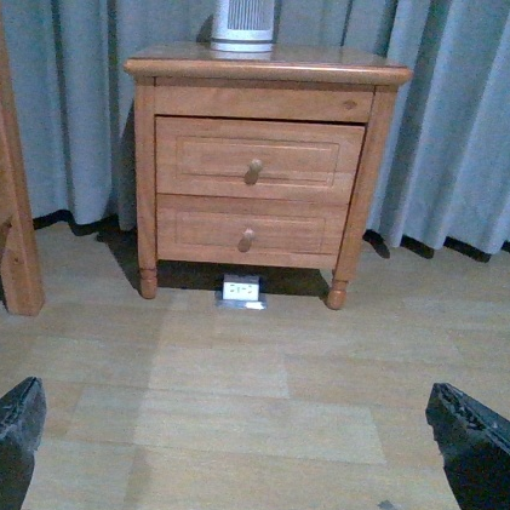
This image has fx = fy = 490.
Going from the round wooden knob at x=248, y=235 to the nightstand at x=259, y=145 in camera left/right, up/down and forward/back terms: 0.010 m right, 0.151 m up and 0.085 m back.
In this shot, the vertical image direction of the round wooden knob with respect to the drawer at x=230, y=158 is down.
